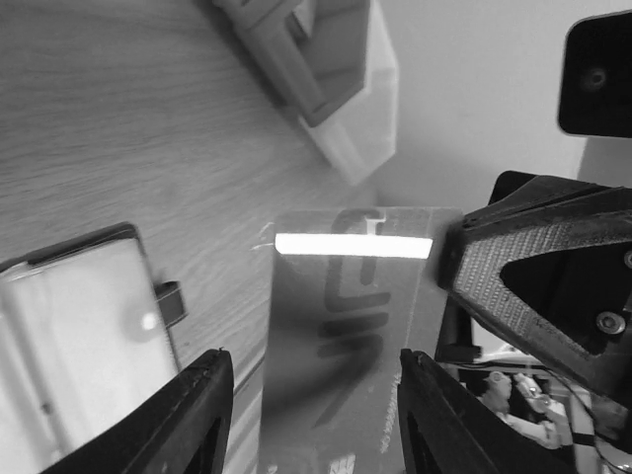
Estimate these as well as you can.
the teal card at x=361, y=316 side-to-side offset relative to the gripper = 1.2 cm to the right
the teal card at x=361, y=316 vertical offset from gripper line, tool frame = 0.8 cm up
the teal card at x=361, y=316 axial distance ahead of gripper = 1.1 cm
